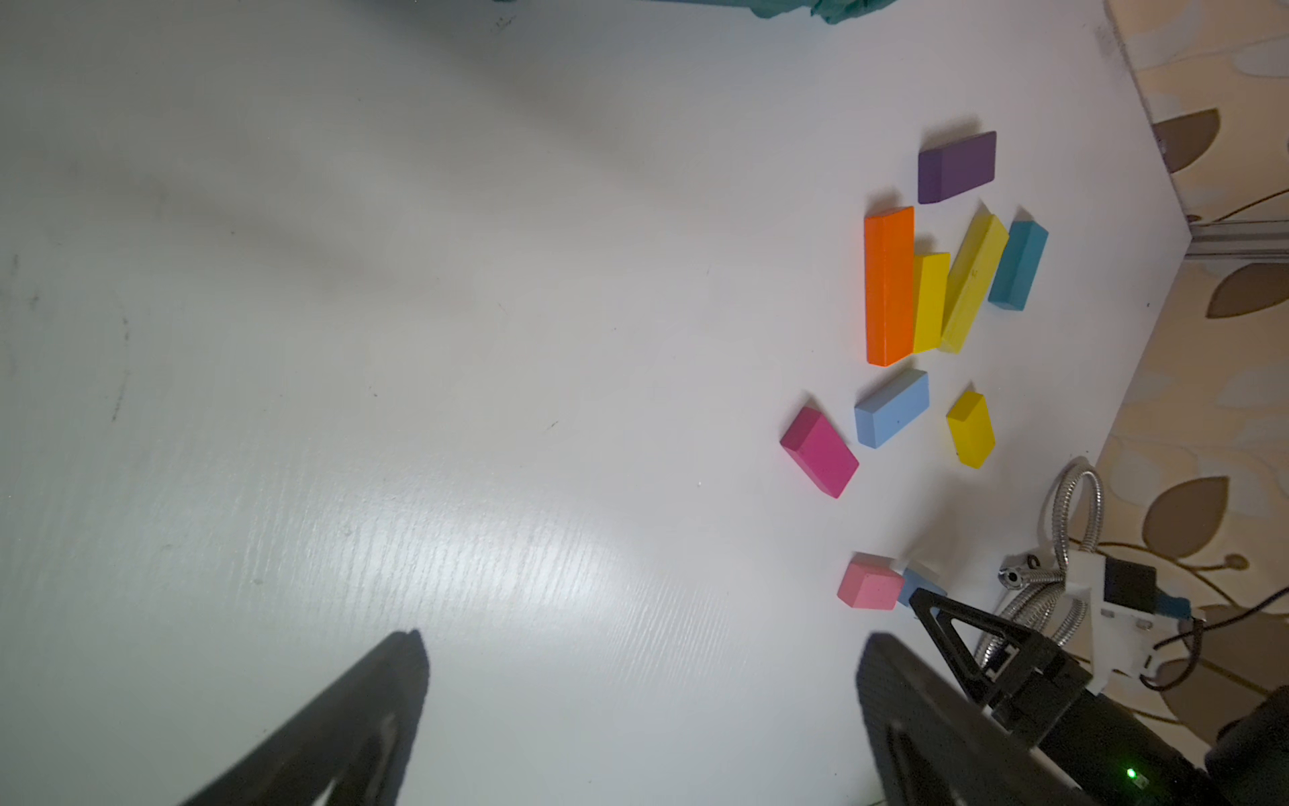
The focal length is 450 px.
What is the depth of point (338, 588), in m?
0.181
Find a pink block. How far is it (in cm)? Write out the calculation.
Pixel: (812, 440)
Opposite edges: (801, 468), (839, 436)
Apparent span = √((839 − 801)² + (468 − 436)²) = 50 px
Actual span ≈ 3.3 cm
Distance = focal length × actual span ÷ apparent span = 450 × 3.3 ÷ 50 = 29.7 cm
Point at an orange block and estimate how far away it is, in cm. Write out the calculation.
Pixel: (888, 230)
Opposite edges: (865, 287), (914, 286)
Apparent span = √((914 − 865)² + (287 − 286)²) = 49 px
Actual span ≈ 3.0 cm
Distance = focal length × actual span ÷ apparent span = 450 × 3.0 ÷ 49 = 27.6 cm
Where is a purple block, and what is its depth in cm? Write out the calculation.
Pixel: (955, 166)
Opposite edges: (950, 143), (964, 191)
Apparent span = √((964 − 950)² + (191 − 143)²) = 50 px
Actual span ≈ 3.0 cm
Distance = focal length × actual span ÷ apparent span = 450 × 3.0 ÷ 50 = 27.0 cm
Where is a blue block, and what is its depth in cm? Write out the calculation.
Pixel: (893, 407)
Opposite edges: (857, 432), (928, 382)
Apparent span = √((928 − 857)² + (432 − 382)²) = 87 px
Actual span ≈ 6.5 cm
Distance = focal length × actual span ÷ apparent span = 450 × 6.5 ÷ 87 = 33.6 cm
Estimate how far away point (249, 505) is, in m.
0.161
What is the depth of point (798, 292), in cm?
26.1
